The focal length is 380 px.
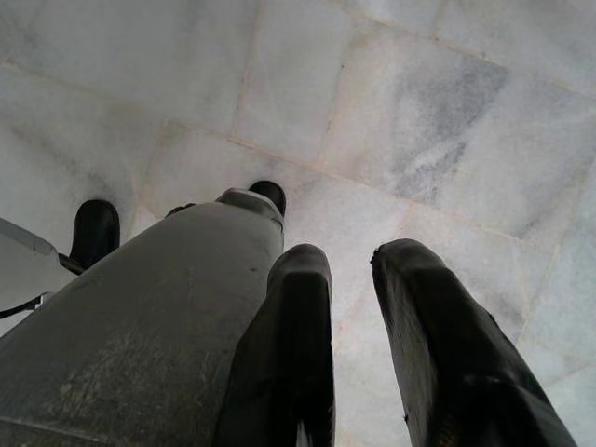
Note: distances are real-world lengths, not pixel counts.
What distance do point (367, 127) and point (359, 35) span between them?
0.139 meters

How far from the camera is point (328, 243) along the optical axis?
640mm

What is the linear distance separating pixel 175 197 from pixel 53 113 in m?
0.236

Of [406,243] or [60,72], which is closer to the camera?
[406,243]

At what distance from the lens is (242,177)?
2.048 ft

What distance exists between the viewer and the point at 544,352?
0.668m

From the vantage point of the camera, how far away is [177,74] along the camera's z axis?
59.0 cm

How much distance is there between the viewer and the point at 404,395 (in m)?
0.082

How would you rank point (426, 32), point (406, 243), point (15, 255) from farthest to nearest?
point (426, 32) > point (15, 255) > point (406, 243)

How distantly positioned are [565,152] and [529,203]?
10.0 cm

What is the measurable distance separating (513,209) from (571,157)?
0.405 feet

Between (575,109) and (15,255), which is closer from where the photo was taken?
(15,255)

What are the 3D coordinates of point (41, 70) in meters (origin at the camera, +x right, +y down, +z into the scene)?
(-0.402, -0.232, 0.588)

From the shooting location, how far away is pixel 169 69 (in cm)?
58.8

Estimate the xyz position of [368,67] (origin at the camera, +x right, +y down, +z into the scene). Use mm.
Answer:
(109, -236, 588)

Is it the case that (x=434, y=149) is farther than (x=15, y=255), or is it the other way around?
(x=434, y=149)

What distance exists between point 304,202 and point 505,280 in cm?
37.4

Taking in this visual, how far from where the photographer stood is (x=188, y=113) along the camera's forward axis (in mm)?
605

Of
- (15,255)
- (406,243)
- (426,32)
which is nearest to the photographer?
(406,243)

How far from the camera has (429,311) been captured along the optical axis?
6.7cm

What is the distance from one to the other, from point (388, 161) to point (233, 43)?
30.9 centimetres

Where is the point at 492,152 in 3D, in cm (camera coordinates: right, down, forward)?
(31.9, -10.9, 61.9)

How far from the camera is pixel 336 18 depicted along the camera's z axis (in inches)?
22.83
